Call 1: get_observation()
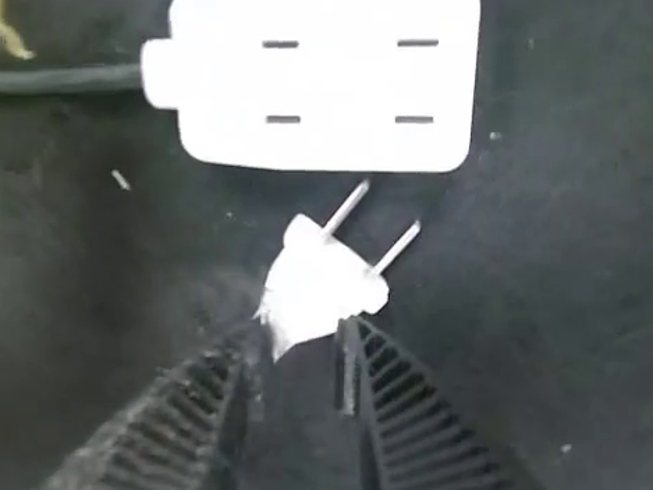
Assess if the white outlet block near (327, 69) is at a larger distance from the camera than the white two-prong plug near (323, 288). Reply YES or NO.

NO

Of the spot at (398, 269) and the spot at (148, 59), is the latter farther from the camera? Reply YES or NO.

NO

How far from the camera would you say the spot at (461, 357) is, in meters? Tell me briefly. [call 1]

0.140 m or so.

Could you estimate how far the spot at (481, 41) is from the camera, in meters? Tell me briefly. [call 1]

Roughly 0.117 m from the viewpoint.

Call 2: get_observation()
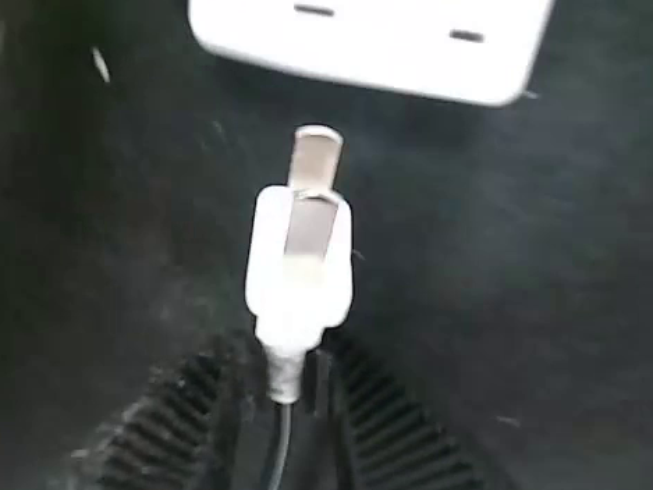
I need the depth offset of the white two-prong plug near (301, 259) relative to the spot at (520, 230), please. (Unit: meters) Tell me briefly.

Close to -0.022 m.

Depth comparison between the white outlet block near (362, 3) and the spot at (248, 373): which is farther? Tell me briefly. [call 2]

My answer is the spot at (248, 373).

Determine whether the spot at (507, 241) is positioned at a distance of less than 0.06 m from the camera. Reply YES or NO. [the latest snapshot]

NO

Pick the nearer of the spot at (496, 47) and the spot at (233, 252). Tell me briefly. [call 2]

The spot at (496, 47), I think.

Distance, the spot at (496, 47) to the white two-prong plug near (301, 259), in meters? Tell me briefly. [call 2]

I'd say 0.045 m.

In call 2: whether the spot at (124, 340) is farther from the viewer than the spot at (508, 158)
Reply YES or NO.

YES

